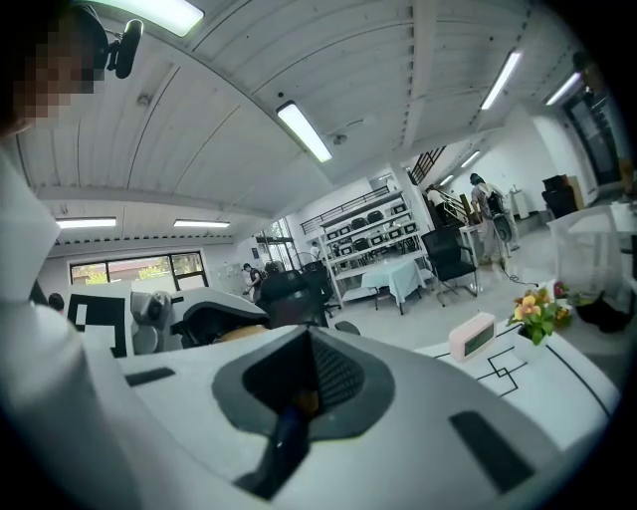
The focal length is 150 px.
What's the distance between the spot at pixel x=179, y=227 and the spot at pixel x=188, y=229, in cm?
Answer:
Around 27.1 cm.
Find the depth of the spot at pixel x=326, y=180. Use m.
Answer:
It's about 3.008 m away.
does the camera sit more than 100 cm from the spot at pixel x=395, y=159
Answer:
yep
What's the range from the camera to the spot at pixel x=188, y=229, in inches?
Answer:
The spot at pixel x=188, y=229 sits about 122.0 in away.
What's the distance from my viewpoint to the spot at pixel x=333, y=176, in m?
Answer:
That's 3.208 m.
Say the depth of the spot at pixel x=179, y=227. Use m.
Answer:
2.832 m, roughly.
